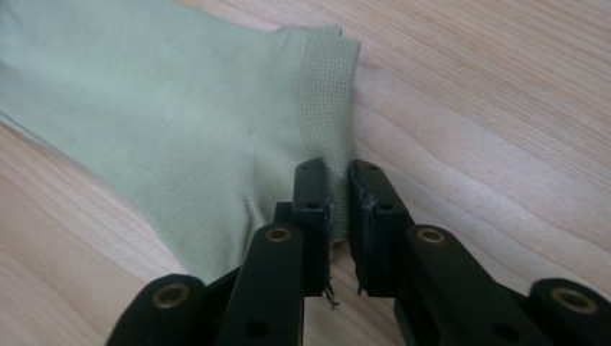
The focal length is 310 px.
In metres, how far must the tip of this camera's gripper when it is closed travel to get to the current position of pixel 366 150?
0.02

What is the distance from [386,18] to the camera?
0.13 metres

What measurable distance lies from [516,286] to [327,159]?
8.0cm

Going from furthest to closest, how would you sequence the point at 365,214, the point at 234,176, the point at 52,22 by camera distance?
the point at 52,22 > the point at 234,176 > the point at 365,214

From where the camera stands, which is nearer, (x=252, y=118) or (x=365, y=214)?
(x=365, y=214)

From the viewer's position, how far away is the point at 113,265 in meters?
0.12

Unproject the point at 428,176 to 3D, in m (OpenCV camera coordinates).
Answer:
(0.046, 0.001, 0.116)

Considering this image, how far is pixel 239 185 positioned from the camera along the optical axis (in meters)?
0.10

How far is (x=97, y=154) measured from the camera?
10.6cm

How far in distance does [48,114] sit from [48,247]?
1.99 inches

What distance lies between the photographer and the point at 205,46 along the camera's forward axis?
113mm

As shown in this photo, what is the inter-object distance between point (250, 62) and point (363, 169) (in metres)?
0.06

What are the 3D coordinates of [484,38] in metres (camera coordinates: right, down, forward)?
(0.072, -0.054, 0.125)

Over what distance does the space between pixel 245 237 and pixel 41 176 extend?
95mm

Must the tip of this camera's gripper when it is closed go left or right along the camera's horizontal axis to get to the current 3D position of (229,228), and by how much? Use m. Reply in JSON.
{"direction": "left", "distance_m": 0.032}

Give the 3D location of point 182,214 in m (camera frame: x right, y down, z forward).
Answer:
(-0.039, 0.013, 0.098)

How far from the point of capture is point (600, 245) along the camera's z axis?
10.8 cm

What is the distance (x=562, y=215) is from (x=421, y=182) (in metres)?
0.05

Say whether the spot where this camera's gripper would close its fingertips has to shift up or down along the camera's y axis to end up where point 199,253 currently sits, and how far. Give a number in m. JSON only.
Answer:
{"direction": "down", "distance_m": 0.018}

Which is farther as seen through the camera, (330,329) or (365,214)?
(330,329)

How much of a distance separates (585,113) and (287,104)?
0.11 meters

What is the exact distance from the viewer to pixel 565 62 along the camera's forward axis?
0.12m

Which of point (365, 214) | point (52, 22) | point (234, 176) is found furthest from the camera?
point (52, 22)

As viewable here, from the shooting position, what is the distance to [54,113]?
112mm

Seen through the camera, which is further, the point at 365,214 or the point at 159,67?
the point at 159,67

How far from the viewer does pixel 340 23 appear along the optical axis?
0.13 meters

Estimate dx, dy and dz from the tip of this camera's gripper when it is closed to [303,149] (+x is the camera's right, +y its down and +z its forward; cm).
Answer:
(-0.9, -1.4, -1.3)
